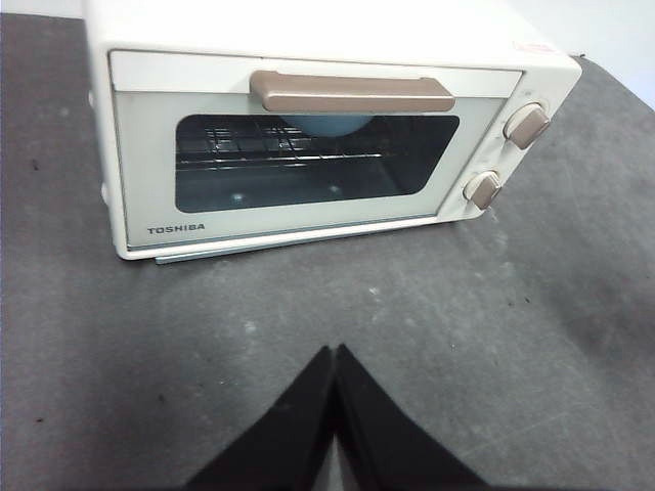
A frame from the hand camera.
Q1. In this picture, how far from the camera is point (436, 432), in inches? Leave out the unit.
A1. 14.4

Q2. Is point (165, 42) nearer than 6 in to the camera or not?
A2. No

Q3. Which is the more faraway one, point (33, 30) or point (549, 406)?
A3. point (33, 30)

